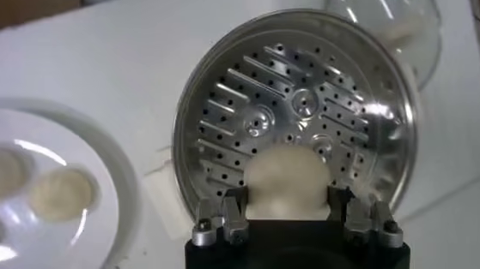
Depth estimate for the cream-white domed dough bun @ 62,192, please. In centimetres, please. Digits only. 43.7
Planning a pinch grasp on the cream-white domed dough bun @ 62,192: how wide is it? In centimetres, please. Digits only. 9.8
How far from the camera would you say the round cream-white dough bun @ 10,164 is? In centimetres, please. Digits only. 41.0
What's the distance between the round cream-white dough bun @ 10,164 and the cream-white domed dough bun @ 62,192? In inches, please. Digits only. 3.0
